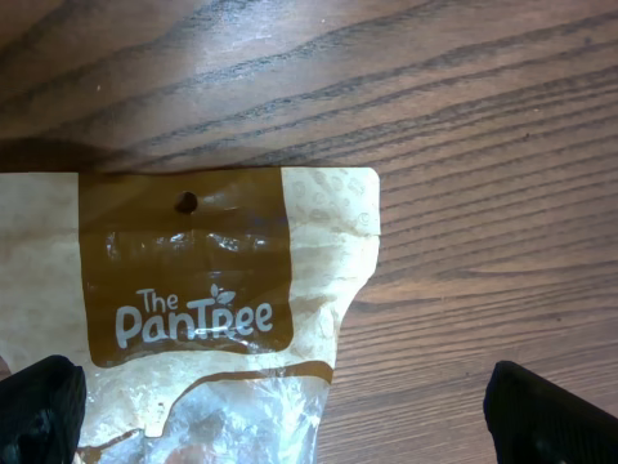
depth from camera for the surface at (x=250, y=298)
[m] About 0.144 metres.
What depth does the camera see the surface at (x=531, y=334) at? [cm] Maybe 24.7 centimetres.
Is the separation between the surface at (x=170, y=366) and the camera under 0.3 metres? Yes.
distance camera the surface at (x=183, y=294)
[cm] The depth is 13.5 centimetres.
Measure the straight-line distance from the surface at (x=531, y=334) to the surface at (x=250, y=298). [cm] That's roughly 18.2 centimetres.
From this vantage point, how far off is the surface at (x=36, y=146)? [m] Roughly 0.131 metres from the viewpoint.
